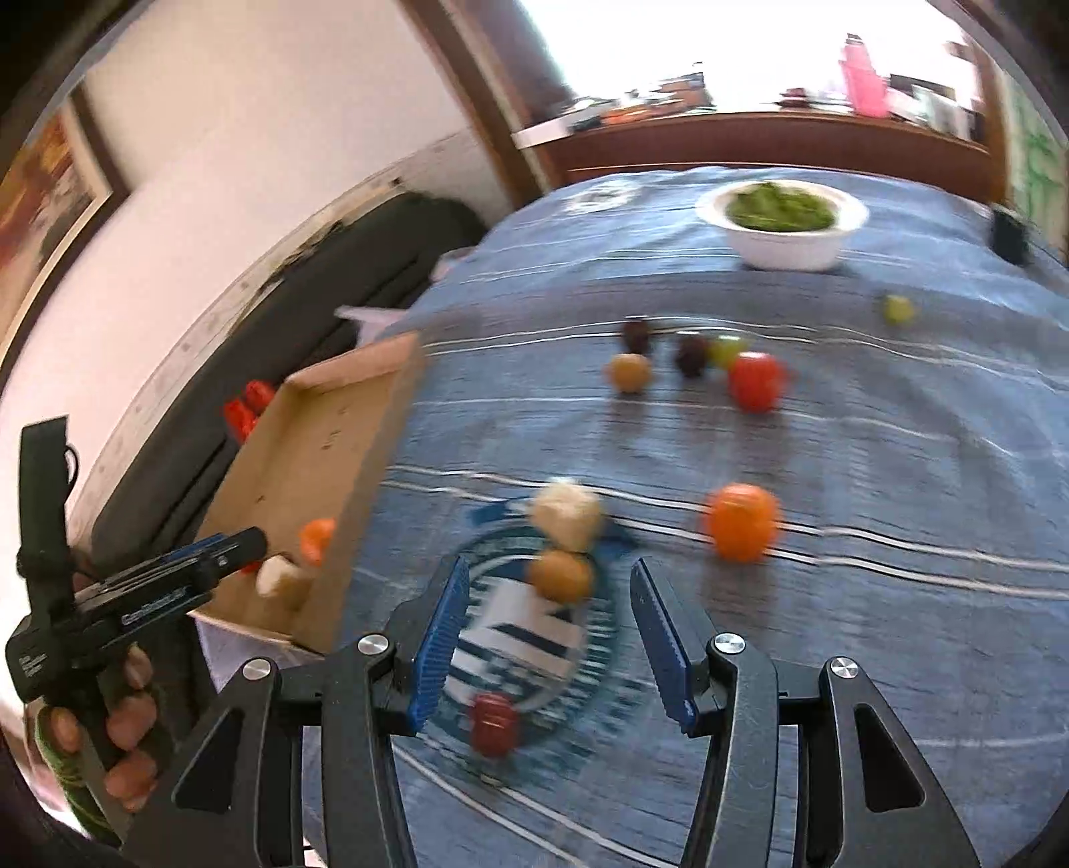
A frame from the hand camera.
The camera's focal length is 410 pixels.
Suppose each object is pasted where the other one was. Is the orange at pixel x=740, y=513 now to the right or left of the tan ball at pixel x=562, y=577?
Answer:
Left
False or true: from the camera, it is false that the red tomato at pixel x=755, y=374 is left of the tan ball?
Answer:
True
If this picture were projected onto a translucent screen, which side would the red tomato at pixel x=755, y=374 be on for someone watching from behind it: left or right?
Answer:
Left
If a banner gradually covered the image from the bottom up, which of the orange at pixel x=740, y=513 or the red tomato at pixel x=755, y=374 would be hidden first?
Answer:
The orange
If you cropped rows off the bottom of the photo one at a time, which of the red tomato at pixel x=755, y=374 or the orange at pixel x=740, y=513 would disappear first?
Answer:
The orange
